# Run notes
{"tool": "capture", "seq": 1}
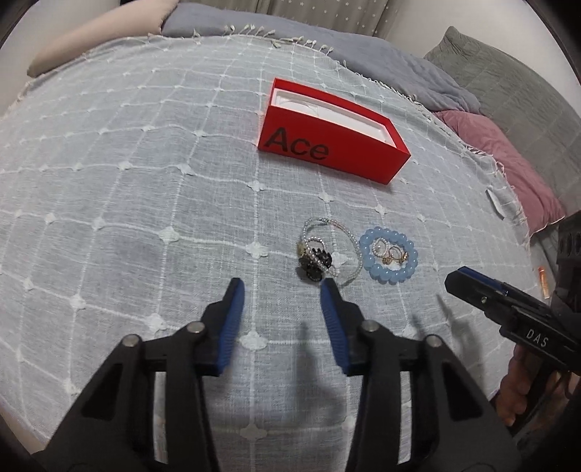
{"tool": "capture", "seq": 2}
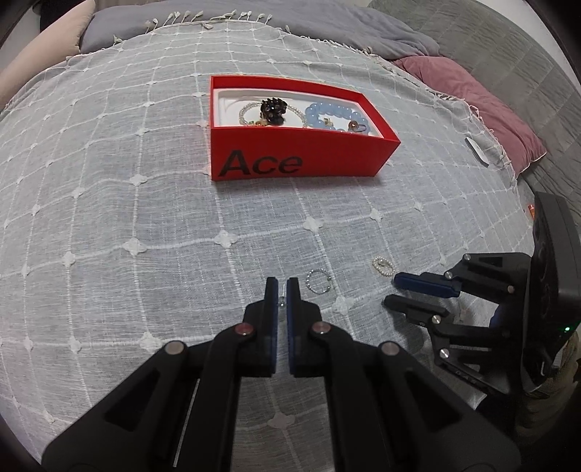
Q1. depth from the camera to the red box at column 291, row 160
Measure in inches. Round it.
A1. Roughly 7 inches from the viewpoint.

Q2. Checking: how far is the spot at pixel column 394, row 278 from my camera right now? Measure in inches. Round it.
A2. Maybe 7 inches.

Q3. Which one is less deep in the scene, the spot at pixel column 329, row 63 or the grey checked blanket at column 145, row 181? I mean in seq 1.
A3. the grey checked blanket at column 145, row 181

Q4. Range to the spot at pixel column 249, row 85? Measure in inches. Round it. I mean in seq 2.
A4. About 8 inches from the camera.

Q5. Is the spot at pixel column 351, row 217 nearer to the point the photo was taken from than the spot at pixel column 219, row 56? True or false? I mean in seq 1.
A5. true

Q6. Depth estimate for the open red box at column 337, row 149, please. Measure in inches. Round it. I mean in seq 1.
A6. Looks like 9 inches.

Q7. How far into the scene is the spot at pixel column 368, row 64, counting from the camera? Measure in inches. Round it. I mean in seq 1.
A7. Close to 24 inches.

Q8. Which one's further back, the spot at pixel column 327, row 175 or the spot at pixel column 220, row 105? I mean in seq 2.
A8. The spot at pixel column 327, row 175 is farther.

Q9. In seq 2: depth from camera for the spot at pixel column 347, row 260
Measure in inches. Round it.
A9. The camera is 7 inches from the spot at pixel column 347, row 260.

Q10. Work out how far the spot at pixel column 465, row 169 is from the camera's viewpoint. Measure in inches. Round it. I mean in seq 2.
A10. Approximately 13 inches.

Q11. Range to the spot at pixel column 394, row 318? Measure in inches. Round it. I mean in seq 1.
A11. Roughly 7 inches from the viewpoint.

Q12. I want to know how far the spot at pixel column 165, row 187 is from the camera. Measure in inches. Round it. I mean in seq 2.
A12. Somewhere near 7 inches.

